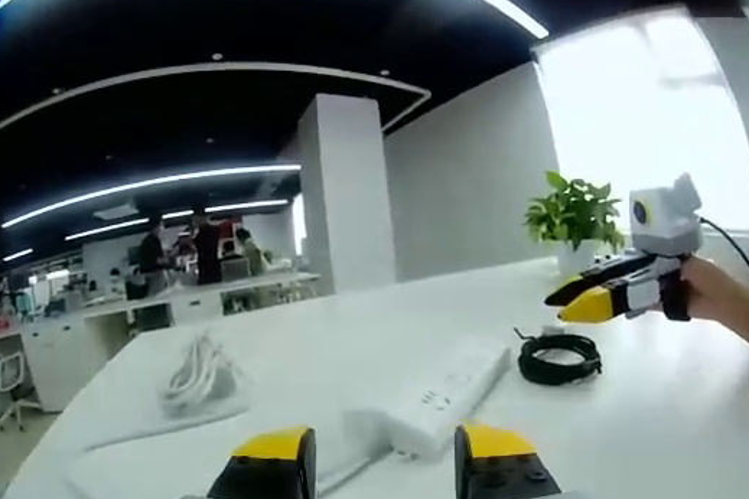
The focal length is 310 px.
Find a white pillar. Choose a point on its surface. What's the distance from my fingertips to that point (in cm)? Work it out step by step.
Where the fingertips would meet: pixel (372, 406), depth ≈ 12.4 cm
White pillar: pixel (342, 176), depth ≈ 268.4 cm
Forward = object depth - fingertip depth = 268.4 - 12.4 = 256.0 cm
Right of the fingertips ≈ -32.4 cm
Down from the fingertips ≈ -108.5 cm
Total distance = √(forward² + right² + down²) = √(256.0² + (-32.4)² + (-108.5)²) = 279.9 cm
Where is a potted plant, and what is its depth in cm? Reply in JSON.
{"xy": [576, 214], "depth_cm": 80.7}
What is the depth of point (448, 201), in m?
3.020
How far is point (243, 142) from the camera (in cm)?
327.4
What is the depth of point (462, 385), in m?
0.259
